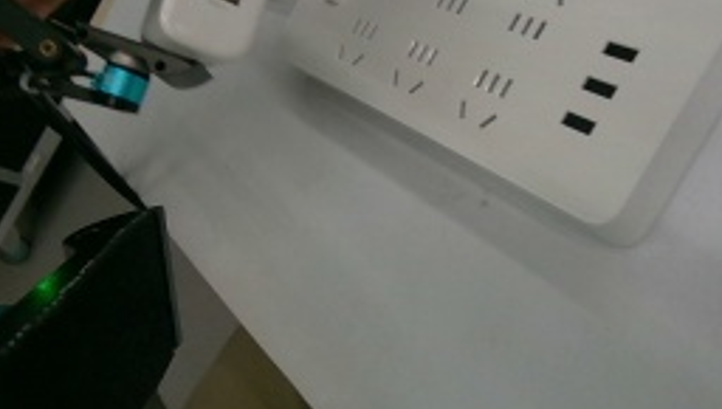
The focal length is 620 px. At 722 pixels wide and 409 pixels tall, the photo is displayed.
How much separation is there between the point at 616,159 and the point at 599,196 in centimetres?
1.3

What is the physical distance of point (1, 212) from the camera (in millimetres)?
2249

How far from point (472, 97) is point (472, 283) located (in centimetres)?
7.5

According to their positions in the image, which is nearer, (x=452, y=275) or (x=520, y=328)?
(x=520, y=328)

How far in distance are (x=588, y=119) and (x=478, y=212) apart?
0.067 metres

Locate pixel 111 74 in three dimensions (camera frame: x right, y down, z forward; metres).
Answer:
(-0.080, -0.042, 0.200)

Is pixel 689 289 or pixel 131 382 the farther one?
pixel 689 289

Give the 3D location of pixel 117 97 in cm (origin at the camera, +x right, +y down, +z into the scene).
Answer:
(-7.9, -3.5, 20.2)

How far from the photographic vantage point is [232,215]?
1.182 ft

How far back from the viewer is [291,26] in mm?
326

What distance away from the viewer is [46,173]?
238.5 cm

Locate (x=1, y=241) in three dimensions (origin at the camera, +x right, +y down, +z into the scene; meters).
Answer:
(-1.296, 0.132, 2.284)

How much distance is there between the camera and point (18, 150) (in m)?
2.170

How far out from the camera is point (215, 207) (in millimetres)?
373

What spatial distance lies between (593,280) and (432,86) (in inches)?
3.94

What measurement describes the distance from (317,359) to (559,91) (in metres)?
0.163

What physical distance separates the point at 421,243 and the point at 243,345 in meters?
0.282

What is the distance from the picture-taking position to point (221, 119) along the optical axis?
0.396 m

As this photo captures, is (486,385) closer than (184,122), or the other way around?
(486,385)

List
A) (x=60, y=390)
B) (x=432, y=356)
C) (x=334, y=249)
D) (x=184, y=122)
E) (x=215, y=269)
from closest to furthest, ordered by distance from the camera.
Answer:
(x=60, y=390) < (x=432, y=356) < (x=334, y=249) < (x=215, y=269) < (x=184, y=122)

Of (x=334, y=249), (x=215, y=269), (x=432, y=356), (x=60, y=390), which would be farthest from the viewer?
(x=215, y=269)

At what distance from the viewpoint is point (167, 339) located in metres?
0.097

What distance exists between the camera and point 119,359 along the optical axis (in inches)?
3.27
